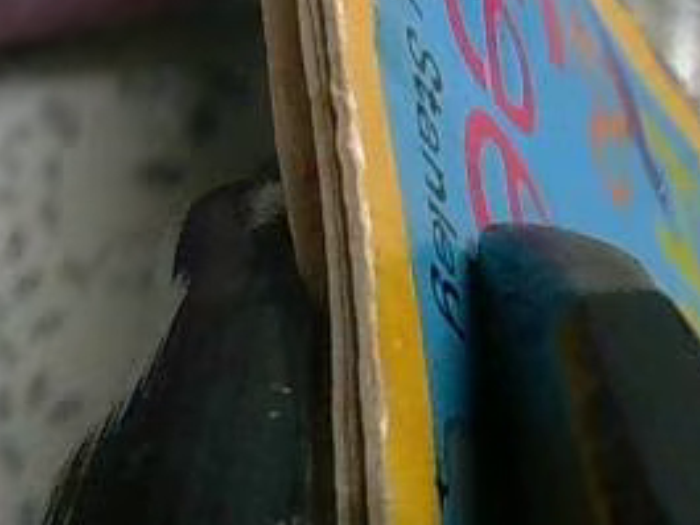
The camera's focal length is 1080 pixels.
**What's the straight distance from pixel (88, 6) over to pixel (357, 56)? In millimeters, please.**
78

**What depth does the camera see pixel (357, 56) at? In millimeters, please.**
86

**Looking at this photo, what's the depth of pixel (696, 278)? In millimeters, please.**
205

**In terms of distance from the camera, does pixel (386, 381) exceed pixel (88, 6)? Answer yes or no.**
no

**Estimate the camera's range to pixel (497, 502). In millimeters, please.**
83

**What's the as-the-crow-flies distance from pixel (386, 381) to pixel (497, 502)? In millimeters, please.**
17

